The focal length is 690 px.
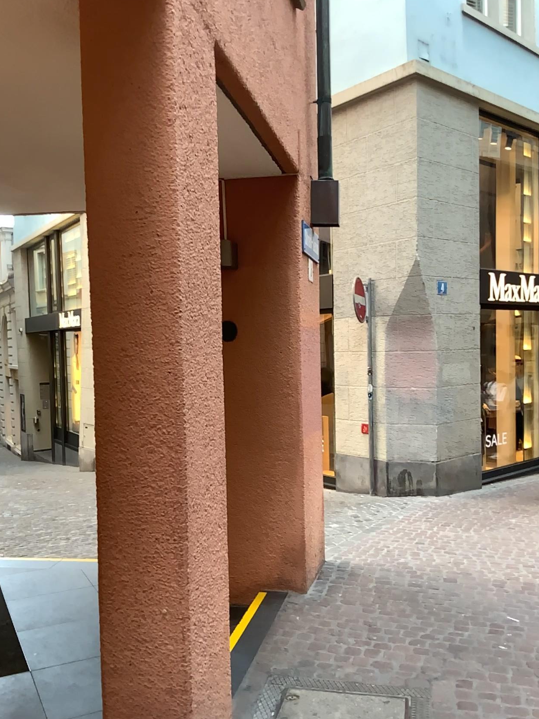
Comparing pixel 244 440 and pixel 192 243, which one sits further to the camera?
pixel 244 440

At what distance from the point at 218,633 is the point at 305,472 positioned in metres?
2.37

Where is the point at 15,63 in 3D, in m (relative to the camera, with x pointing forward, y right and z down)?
(2.64, -0.97, -1.13)

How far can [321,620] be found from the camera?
155 inches

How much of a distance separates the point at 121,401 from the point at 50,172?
270 centimetres

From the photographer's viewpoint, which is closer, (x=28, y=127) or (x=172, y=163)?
(x=172, y=163)

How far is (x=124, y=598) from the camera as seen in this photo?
6.89 ft

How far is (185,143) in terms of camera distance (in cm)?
222

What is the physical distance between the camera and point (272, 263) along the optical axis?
445cm

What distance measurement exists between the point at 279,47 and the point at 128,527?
3021 mm

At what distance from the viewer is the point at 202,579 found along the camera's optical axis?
2154mm

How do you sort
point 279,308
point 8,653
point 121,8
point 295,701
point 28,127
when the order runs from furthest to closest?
point 279,308 → point 8,653 → point 28,127 → point 295,701 → point 121,8

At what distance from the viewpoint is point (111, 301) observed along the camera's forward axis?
2.08 meters

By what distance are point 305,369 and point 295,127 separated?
5.06 feet

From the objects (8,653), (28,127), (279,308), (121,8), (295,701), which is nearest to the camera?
(121,8)

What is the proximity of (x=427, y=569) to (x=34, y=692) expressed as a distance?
2.77 meters

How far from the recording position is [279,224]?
14.5ft

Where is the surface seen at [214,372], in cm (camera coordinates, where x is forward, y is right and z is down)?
(233, -18, 5)

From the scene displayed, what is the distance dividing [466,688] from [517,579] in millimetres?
1845

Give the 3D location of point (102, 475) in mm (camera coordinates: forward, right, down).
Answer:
(2142, -522, 363)

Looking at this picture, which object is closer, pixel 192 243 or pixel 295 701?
pixel 192 243

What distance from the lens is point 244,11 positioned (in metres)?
3.07

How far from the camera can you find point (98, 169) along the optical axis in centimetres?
209
